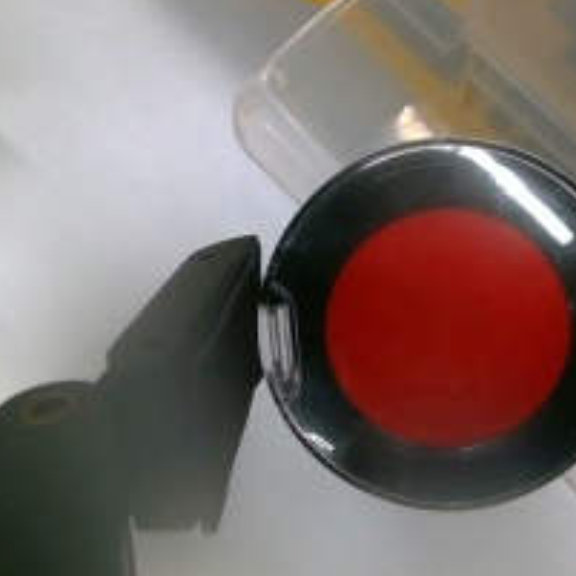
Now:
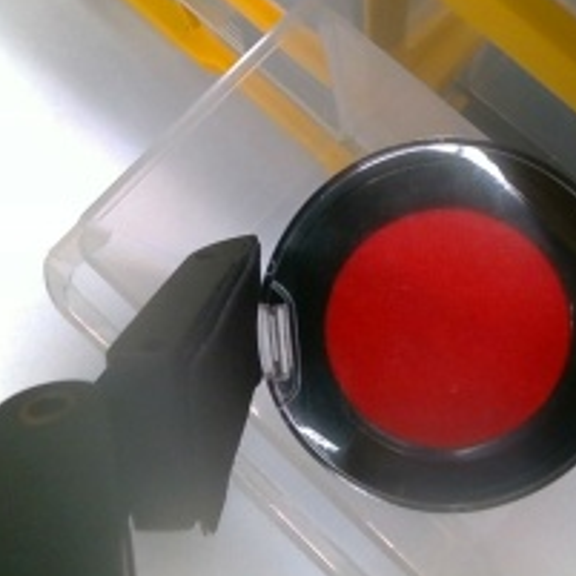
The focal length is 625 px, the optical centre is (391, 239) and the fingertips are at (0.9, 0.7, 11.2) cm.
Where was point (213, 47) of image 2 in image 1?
out of view
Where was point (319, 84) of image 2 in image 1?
[437, 1]
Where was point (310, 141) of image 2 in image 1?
[404, 70]
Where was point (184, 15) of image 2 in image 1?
out of view
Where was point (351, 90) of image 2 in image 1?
out of view
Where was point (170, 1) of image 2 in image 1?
out of view
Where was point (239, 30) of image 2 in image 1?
out of view
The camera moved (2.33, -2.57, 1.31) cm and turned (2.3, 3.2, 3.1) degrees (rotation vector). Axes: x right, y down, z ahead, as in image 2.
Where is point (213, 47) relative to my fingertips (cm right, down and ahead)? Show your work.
Match in image 1: out of view, so can't triangulate
Depth ≈ 31.4 cm
Right of the camera = (x - centre x) × depth / focal length = (213 - 391) × 31.4 / 625 = -8.9 cm
Down from the camera = (y - centre y) × depth / focal length = (47 - 239) × 31.4 / 625 = -9.6 cm
From the fingertips = (right, down, depth) - fingertips = (-8.9, -9.6, 31.4) - (0.9, 0.7, 11.2) = (-9.8, -10.3, 20.2) cm
Between the fingers? no
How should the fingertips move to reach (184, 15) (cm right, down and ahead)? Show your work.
Match in image 1: out of view, so can't triangulate
Depth ≈ 31.0 cm
Right of the camera = (x - centre x) × depth / focal length = (184 - 391) × 31.0 / 625 = -10.3 cm
Down from the camera = (y - centre y) × depth / focal length = (15 - 239) × 31.0 / 625 = -11.1 cm
From the fingertips = (right, down, depth) - fingertips = (-10.3, -11.1, 31.0) - (0.9, 0.7, 11.2) = (-11.2, -11.8, 19.8) cm
Between the fingers? no
